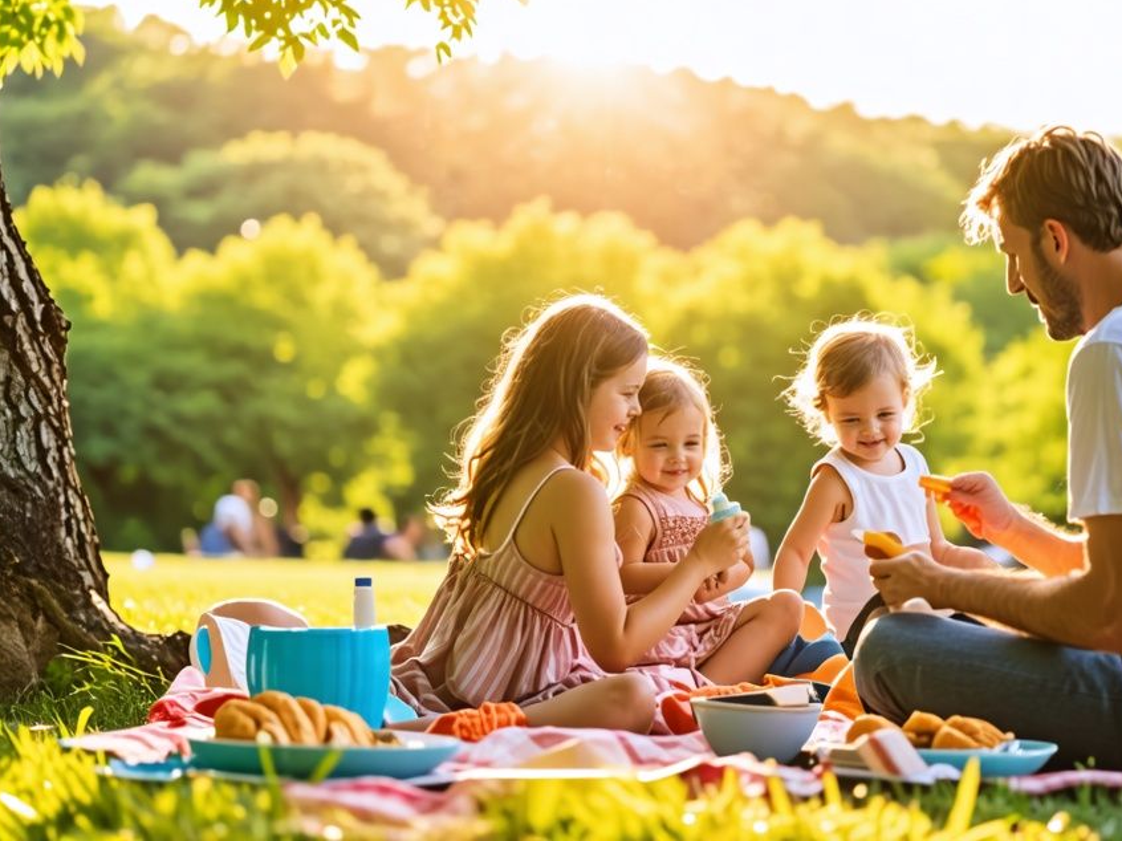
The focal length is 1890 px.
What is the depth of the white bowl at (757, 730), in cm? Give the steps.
Opposite edges: (692, 706), (823, 711)
Physical span ≈ 27.8 cm
Apparent span = √((823 - 692)² + (711 - 706)²) = 131 px
Distance from the camera = focal length · physical span / apparent span = 1890 · 27.8 / 131 = 401.1 cm
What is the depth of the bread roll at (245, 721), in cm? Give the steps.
Opposite edges: (212, 721), (284, 727)
Physical span ≈ 13.4 cm
Apparent span = √((284 - 212)² + (727 - 721)²) = 72 px
Distance from the camera = focal length · physical span / apparent span = 1890 · 13.4 / 72 = 351.8 cm
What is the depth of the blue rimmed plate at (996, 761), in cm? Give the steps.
Opposite edges: (922, 758), (1057, 748)
Physical span ≈ 26.9 cm
Apparent span = √((1057 - 922)² + (758 - 748)²) = 135 px
Distance from the camera = focal length · physical span / apparent span = 1890 · 26.9 / 135 = 376.6 cm
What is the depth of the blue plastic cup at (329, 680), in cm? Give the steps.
Opposite edges: (246, 677), (390, 677)
Physical span ≈ 31.3 cm
Apparent span = 390 - 246 = 144 px
Distance from the camera = focal length · physical span / apparent span = 1890 · 31.3 / 144 = 410.8 cm
